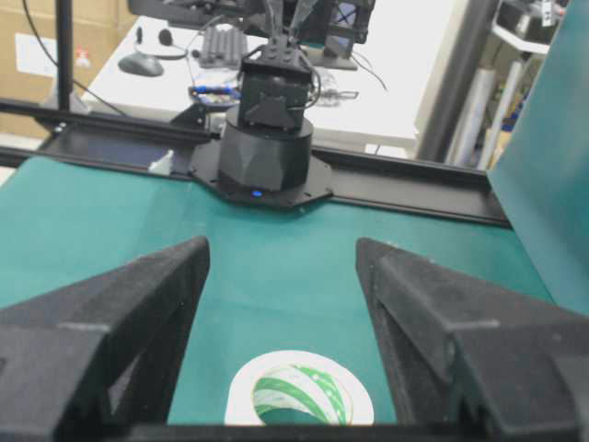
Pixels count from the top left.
If you stretched a string from the roll at (299, 390) straight to pixel (379, 127), how long would it be, in inches? Round it. Just the number.
=> 36
Compute the depth of the roll at (299, 390) in camera coordinates. Use inches. Round it. Just the number.
=> 20
Is pixel (355, 73) more in the foreground than pixel (290, 197)? Return a boolean.
=> false
Let me know the depth of pixel (379, 127). Use inches. Round it. Just the number.
=> 52
Which is closest to the camera between pixel (190, 356) and pixel (554, 208)?
=> pixel (190, 356)
